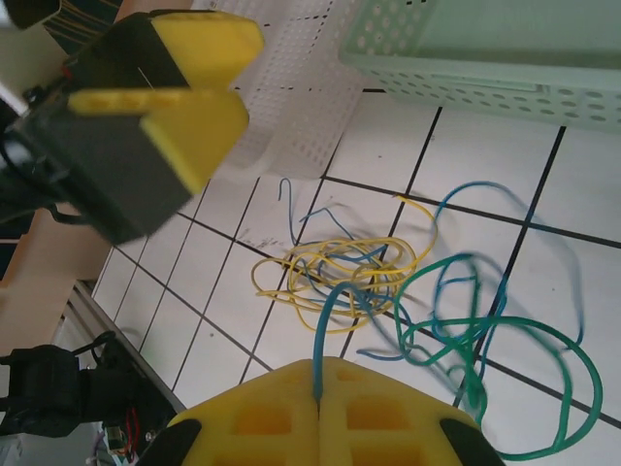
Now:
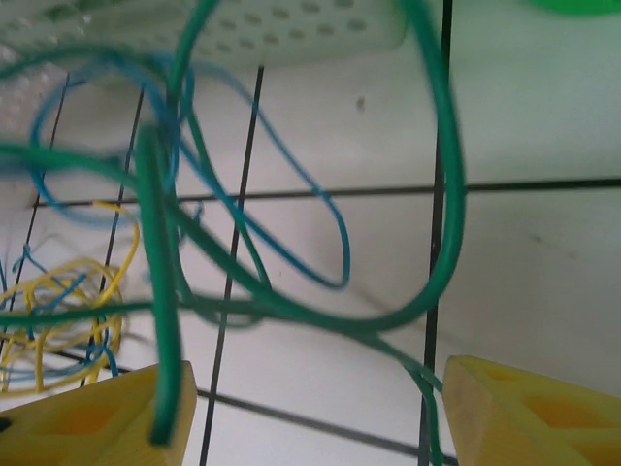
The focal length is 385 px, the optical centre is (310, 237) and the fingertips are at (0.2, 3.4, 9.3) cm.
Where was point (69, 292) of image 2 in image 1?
[369, 255]
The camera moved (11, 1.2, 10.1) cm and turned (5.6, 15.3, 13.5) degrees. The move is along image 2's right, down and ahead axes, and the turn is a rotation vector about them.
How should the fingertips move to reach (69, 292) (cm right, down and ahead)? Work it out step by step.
Match in image 1: (369, 255)
Lens distortion: small
With the camera's turn undone = (369, 255) rotated by (-5.6, -15.3, -13.5) degrees = (274, 290)
Parallax in x = 274 - 69 = 205 px
Pixels from centre = 274 - 310 = -36 px
Depth = (focal length * move right - pixels from centre * move ahead) / parallax = (385 * 11 - (-36) * 10.1) / 205 = (4235 - (-363.6)) / 205 = 4598.6 / 205 = 22.4 cm
Right of the camera ~ -14.2 cm
Down from the camera ~ 3.3 cm
Offset = (right, down, depth) - fingertips = (-14.2, 3.3, 22.4) - (0.2, 3.4, 9.3) = (-14.4, -0.1, 13.1) cm
Between the fingers? no
